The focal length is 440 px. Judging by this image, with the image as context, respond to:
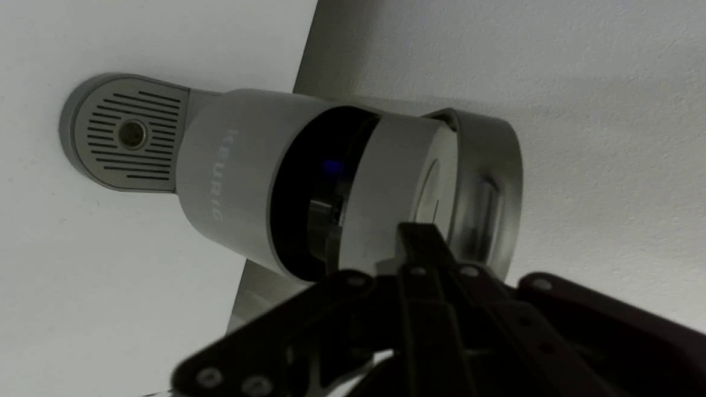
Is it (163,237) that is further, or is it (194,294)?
(194,294)

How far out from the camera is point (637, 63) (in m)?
0.567

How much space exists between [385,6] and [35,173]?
25.55 inches

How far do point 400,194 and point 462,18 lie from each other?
0.620 m

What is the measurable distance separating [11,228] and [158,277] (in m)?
0.156

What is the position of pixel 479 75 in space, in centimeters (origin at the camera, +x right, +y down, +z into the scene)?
(19.6, -19.1, 69.2)

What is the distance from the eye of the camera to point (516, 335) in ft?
0.305

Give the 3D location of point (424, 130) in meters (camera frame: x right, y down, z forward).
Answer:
(0.034, -0.032, 0.209)

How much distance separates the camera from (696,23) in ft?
1.757

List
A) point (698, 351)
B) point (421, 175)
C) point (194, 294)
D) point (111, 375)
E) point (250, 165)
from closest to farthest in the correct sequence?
point (698, 351) → point (421, 175) → point (250, 165) → point (111, 375) → point (194, 294)

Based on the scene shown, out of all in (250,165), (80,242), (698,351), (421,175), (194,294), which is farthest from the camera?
(194,294)

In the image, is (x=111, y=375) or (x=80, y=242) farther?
(x=111, y=375)

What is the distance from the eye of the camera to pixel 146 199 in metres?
0.454

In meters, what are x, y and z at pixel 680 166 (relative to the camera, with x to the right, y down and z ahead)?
(0.384, -0.037, 0.528)

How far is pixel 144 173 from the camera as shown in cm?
42.3

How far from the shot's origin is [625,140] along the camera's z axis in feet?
1.854

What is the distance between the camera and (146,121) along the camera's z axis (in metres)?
0.416

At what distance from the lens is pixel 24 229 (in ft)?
1.219

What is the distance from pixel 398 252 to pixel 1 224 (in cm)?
36.4

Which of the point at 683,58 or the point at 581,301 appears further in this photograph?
the point at 683,58

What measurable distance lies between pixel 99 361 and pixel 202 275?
13.8 centimetres

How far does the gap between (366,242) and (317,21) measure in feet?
2.679

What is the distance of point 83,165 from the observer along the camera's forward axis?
1.249 feet
